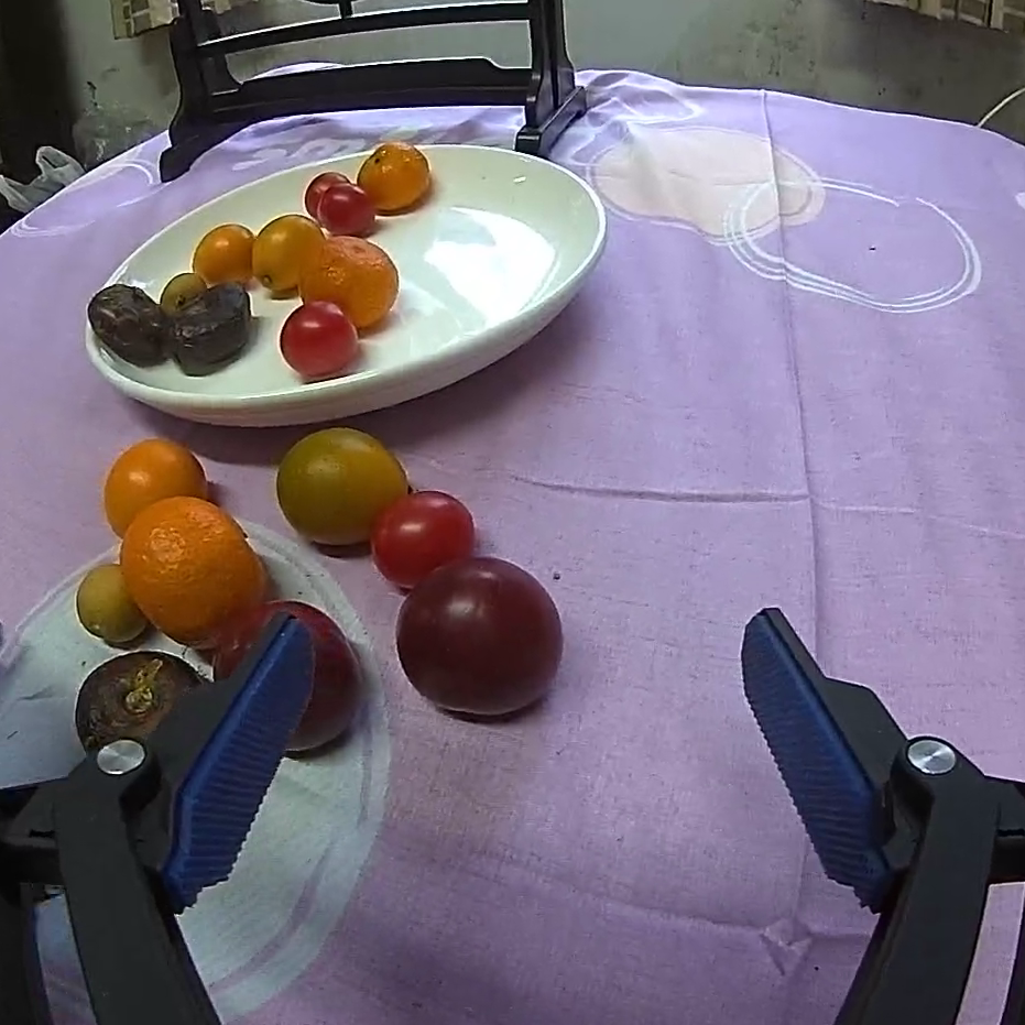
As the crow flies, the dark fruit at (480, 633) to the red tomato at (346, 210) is 27.7 centimetres.
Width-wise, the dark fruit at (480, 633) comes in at 3.9 centimetres.
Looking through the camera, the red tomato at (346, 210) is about 34.9 centimetres away.
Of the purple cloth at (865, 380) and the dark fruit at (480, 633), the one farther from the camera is the purple cloth.
